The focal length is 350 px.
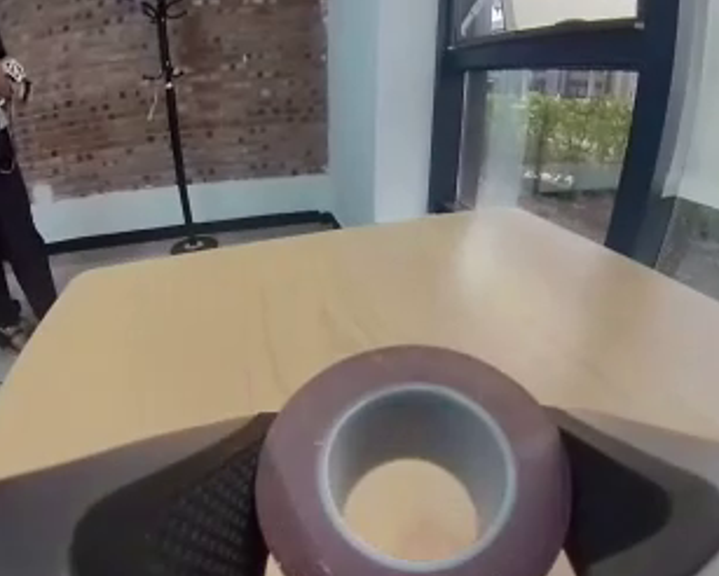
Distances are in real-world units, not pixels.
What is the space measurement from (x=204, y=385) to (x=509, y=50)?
3.766 ft

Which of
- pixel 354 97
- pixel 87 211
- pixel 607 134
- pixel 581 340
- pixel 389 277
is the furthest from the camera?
pixel 87 211

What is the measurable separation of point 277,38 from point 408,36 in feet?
4.103

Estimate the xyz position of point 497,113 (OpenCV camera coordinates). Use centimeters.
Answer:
(53.6, -68.5, 121.1)

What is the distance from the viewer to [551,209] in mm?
1054

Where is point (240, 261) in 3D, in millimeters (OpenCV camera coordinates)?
(-132, -28, 385)

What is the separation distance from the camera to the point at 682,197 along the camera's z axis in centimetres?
55.1

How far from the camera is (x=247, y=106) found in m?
2.102

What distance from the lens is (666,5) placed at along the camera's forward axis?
0.370m

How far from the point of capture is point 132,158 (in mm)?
2069

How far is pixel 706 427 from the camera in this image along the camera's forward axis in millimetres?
155

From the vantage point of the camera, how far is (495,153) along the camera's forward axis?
1295 mm

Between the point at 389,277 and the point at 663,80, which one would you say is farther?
the point at 663,80

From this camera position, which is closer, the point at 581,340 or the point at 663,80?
the point at 581,340

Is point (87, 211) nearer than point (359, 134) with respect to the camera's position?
No

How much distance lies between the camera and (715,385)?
0.580 feet

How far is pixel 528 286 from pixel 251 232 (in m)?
2.369

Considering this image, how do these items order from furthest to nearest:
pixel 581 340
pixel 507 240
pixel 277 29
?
pixel 277 29
pixel 507 240
pixel 581 340

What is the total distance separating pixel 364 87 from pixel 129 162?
170.5 centimetres

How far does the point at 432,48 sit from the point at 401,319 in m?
1.329

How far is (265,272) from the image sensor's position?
1.189 ft

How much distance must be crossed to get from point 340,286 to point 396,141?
117.2 cm

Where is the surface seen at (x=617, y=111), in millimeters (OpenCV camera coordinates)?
(658, -445, 691)
